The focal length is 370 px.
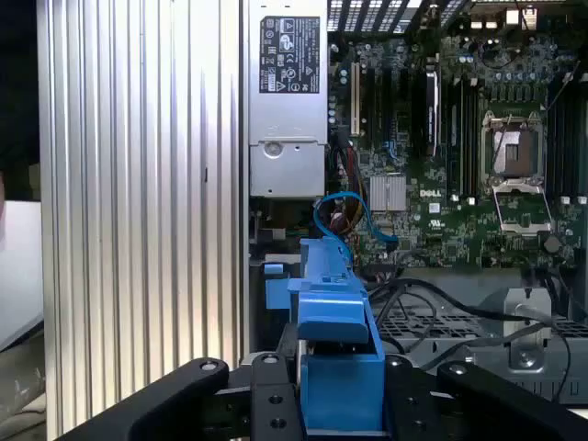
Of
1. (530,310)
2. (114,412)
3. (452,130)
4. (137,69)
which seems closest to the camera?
(114,412)

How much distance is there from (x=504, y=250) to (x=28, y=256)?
0.681 metres

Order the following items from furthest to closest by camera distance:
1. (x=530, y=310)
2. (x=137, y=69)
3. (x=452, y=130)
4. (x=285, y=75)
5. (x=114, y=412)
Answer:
1. (x=137, y=69)
2. (x=452, y=130)
3. (x=530, y=310)
4. (x=285, y=75)
5. (x=114, y=412)

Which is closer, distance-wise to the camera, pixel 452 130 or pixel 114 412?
pixel 114 412

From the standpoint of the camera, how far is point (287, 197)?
1.012 feet

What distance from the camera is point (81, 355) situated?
18.60 inches

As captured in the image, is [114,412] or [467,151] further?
[467,151]

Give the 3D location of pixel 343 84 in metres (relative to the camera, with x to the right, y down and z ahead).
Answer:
(0.060, -0.169, 0.437)

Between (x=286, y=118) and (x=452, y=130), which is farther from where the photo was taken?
(x=452, y=130)

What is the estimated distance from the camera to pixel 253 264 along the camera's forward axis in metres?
0.324

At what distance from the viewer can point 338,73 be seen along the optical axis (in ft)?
1.428

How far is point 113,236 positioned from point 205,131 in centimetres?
18.0

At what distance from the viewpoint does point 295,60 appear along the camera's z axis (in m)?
0.301

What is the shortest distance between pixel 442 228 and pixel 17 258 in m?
0.624

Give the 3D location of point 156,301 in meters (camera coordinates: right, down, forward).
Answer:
(-0.177, 0.099, 0.471)

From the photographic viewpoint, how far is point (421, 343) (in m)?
0.375

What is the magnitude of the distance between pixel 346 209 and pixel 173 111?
0.845 ft

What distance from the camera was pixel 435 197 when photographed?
0.450m

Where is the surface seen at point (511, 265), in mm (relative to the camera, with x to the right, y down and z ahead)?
(271, 51, 449)

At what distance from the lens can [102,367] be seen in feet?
1.549

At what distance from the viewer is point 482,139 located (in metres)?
0.443

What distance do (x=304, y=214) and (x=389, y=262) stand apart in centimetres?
12.1

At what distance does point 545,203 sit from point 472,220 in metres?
0.080
